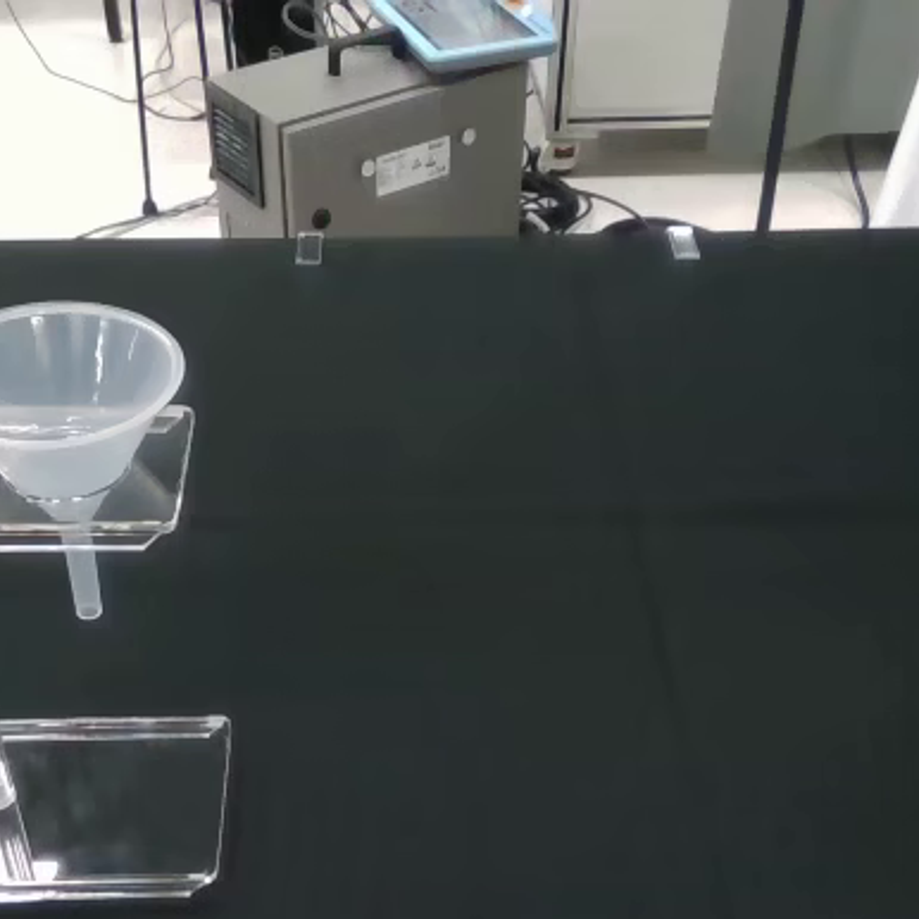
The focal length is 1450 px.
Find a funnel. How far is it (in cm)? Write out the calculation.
Pixel: (53, 386)
Opposite edges: (10, 483), (182, 355)
Span in pixels = sqrt((182 - 10)**2 + (483 - 355)**2) = 214 px
Actual span ~ 7.4 cm
Depth = focal length * actual span / span in pixels = 1450 * 7.4 / 214 = 50.1 cm
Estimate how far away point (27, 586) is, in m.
0.760
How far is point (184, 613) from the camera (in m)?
0.744
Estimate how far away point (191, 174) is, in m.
2.559
